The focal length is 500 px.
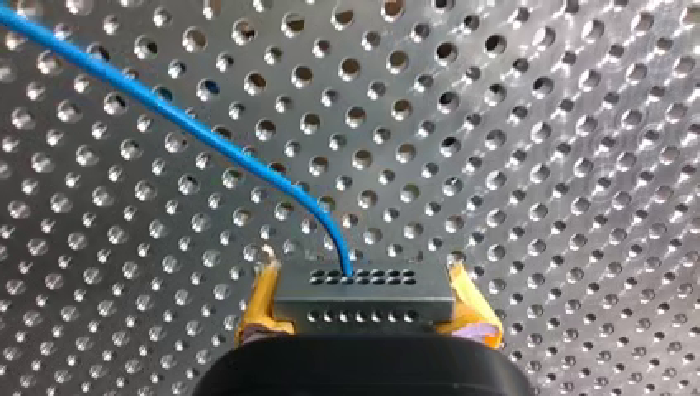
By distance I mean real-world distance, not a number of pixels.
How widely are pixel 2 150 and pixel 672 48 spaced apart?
291 mm

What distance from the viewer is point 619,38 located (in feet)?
0.68

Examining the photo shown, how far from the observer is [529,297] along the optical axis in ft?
0.87

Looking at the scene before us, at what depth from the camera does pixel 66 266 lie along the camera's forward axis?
24.7cm

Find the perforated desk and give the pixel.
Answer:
(535, 165)

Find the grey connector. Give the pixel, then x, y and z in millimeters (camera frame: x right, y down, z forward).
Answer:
(364, 306), at (3, 21, 112)

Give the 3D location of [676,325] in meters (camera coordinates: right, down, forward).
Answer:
(0.180, 0.063, 0.277)

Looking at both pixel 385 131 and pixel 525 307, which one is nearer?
pixel 385 131

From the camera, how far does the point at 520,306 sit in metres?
0.27

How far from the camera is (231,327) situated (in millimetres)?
267

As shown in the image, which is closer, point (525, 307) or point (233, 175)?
point (233, 175)

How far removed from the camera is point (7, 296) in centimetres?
25.3

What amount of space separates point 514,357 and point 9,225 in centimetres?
27.1

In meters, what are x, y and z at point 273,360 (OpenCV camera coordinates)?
(-0.013, 0.024, 0.080)

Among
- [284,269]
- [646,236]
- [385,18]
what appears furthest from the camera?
[646,236]

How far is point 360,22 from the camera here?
20.0 cm

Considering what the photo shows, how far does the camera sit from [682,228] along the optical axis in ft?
0.82

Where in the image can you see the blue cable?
[205,137]

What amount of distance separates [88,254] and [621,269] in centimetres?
26.9

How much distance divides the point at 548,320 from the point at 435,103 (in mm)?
140
